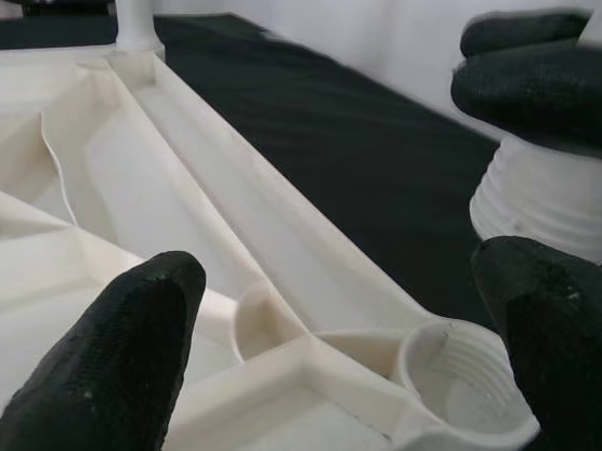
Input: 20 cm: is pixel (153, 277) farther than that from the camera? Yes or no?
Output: No.
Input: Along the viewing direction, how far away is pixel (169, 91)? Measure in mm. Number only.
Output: 498
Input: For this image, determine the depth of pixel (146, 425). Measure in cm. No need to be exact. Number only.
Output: 7
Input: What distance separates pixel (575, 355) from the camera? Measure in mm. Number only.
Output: 65
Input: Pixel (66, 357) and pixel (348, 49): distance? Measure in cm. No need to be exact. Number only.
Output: 74
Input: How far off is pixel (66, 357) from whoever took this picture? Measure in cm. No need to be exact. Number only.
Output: 6
